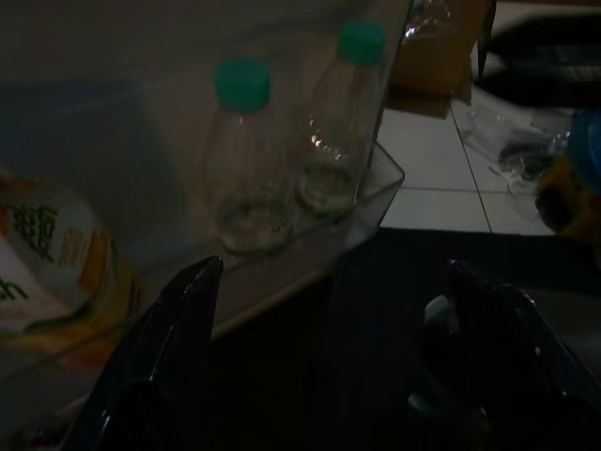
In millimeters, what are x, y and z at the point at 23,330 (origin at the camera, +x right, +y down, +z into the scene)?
(-126, 48, 171)

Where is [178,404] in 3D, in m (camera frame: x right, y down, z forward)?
(-0.024, 0.035, 0.073)

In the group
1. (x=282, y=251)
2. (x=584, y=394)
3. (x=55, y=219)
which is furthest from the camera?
(x=282, y=251)

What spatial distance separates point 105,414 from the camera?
0.060 meters

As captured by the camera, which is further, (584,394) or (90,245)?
(90,245)

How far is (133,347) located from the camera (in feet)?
0.231

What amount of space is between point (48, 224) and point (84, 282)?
3.2cm

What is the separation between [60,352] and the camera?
19.1cm

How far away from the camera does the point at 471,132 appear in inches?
29.42

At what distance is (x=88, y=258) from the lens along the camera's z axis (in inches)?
7.15

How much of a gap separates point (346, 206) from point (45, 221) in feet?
0.620

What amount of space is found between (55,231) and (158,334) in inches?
4.76

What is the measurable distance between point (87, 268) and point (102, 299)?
0.022 m

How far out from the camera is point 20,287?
0.150 meters

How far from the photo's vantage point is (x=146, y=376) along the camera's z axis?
0.215 ft

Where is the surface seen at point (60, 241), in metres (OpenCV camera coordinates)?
(-0.105, 0.007, 0.165)

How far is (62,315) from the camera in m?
0.171

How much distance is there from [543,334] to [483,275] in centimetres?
2.4

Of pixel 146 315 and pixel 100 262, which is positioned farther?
pixel 100 262

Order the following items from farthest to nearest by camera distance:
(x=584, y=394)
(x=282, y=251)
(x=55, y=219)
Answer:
(x=282, y=251) → (x=55, y=219) → (x=584, y=394)

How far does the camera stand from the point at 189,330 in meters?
0.081

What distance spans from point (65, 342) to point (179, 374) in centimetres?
14.9
